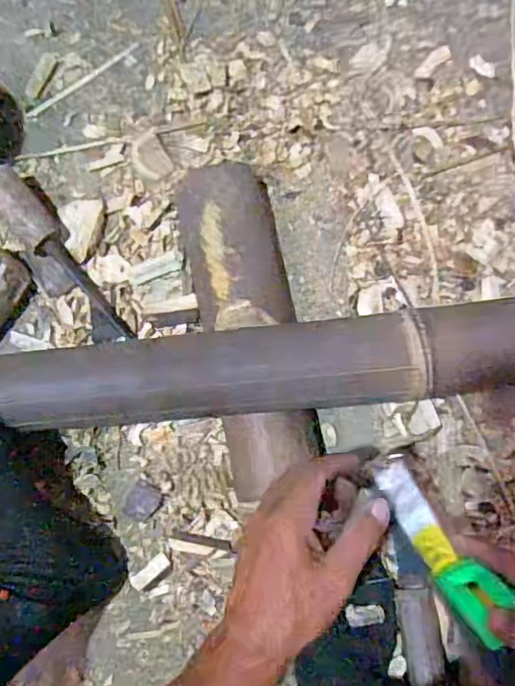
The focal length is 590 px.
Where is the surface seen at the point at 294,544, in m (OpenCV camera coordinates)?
(0.024, 0.134, 0.384)

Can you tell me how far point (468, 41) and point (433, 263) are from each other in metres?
0.207

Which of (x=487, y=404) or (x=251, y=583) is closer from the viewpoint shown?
(x=251, y=583)

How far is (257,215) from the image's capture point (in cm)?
54.2

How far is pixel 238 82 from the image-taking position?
23.07 inches

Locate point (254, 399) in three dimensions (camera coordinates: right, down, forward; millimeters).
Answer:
(-3, 47, 487)

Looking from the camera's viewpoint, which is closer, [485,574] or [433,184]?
[485,574]

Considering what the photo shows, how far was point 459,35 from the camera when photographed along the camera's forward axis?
1.936 ft

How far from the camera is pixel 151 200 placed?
22.47 inches

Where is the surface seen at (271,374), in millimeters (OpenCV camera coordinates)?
(10, 26, 483)

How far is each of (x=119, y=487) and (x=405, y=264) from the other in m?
0.337

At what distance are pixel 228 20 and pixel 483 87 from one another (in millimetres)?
245

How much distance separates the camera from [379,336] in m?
0.463

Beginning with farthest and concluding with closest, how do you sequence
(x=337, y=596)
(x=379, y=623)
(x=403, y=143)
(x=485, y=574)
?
(x=403, y=143) > (x=379, y=623) > (x=485, y=574) > (x=337, y=596)

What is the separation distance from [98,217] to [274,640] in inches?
16.07

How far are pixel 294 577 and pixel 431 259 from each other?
323mm

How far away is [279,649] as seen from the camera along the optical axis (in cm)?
35.8

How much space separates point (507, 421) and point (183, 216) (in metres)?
0.342

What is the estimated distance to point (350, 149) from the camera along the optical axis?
576 mm

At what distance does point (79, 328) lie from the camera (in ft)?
1.828

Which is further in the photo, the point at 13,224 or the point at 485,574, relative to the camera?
the point at 13,224

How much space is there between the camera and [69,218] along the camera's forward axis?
567 millimetres

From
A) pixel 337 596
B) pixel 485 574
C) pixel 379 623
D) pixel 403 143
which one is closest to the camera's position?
pixel 337 596
